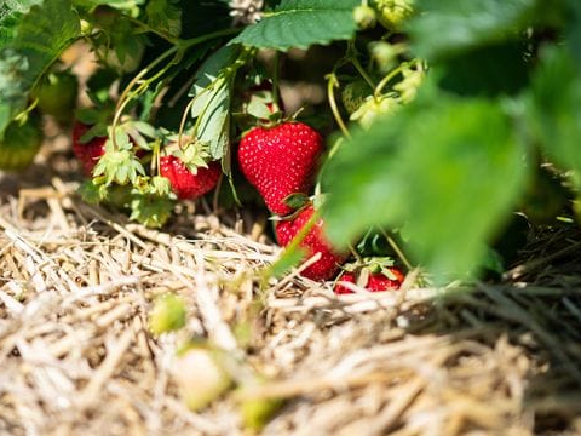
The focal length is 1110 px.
In terms of distance to the camera, between the ripe red strawberry seen at (280, 161) and the strawberry leaf seen at (430, 179) the larger belongs to the ripe red strawberry.
A gripper closing on the ripe red strawberry seen at (280, 161) needs an opening of about 3.5 cm.
The 3D distance between the small green fruit seen at (200, 377) and the strawberry leaf seen at (430, 179) comes to 10.5 cm.
The width of the strawberry leaf seen at (430, 179) is 6.5 cm.
Side to side, the width of the small green fruit seen at (200, 377) is about 1.8 cm.
